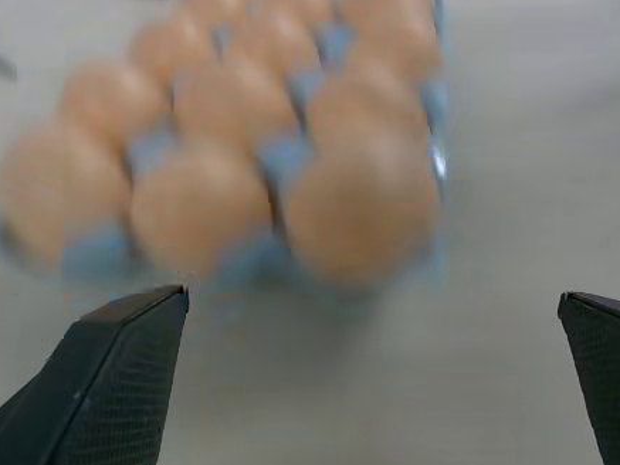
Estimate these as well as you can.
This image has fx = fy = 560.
Prompt: Looking at this photo, is point column 582, row 319 or point column 274, row 92 farther from where the picture was taken? Reply in plain English.
Response: Between point column 582, row 319 and point column 274, row 92, the one lying at greater depth is point column 274, row 92.

Prompt: Estimate how far from the lens point column 80, row 360 is. No need to be exact. Reply in plain English.
Response: The distance between the camera and point column 80, row 360 comes out to 7 centimeters.

Prompt: Looking at this photo, is point column 115, row 427 or point column 305, row 38 farther from where the picture was taken? Reply in plain English.
Response: Of point column 115, row 427 and point column 305, row 38, the more distant from the viewpoint is point column 305, row 38.

